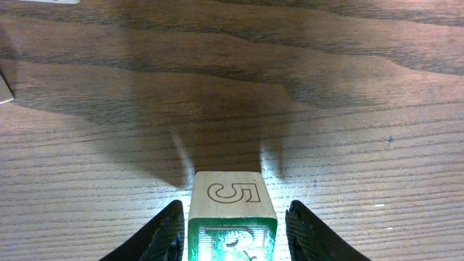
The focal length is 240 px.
- the small green-lettered wooden cube separation from fingertips: 0.018 m
